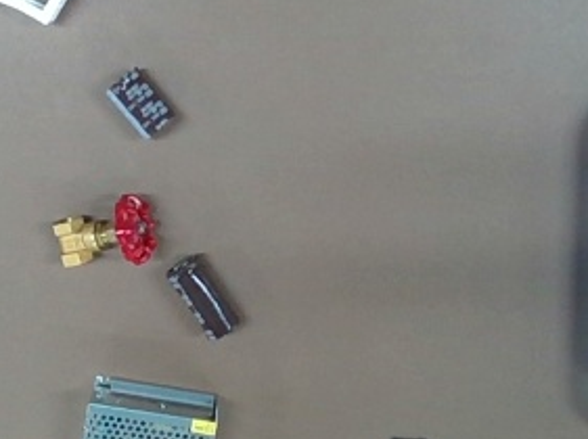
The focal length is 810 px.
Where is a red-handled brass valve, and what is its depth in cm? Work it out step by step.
Location: (82, 239)
Opposite edges: (60, 248), (155, 223)
Size in the image = √((155 - 60)² + (248 - 223)²) = 98 px
Real size ≈ 7.5 cm
Distance = focal length × real size / size in the image = 810 × 7.5 / 98 = 62.0 cm
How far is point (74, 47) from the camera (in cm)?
60.8
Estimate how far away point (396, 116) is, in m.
0.610
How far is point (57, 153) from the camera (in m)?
0.620
